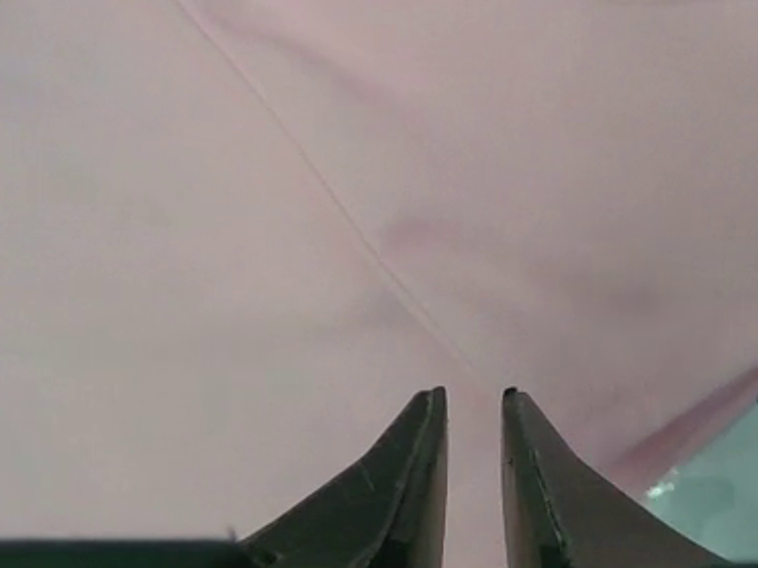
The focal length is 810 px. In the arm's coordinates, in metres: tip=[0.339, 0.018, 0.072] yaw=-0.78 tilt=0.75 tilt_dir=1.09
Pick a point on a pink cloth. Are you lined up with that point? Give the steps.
Pink cloth: pixel (231, 129)
Where the gripper would land if lowered vertically: (538, 343)
Offset right in the picture ~ -0.087 m
Offset up in the picture ~ 0.056 m
Picture right, in the arm's axes = (cos(yaw), sin(yaw)) = (cos(-0.78), sin(-0.78)) = (0.711, -0.703)
Picture up, in the arm's axes = (-sin(yaw), cos(yaw)) = (0.703, 0.711)
Move = offset right * picture right + offset up * picture up = -0.087 * (0.711, -0.703) + 0.056 * (0.703, 0.711) = (-0.022, 0.101) m
Target = tip + move = (0.339, 0.018) + (-0.022, 0.101) = (0.317, 0.119) m
Distance to move = sqrt((-0.022)**2 + 0.101**2) = 0.103 m
Lined up (within 0.02 m)? 0.103 >= 0.02, so no
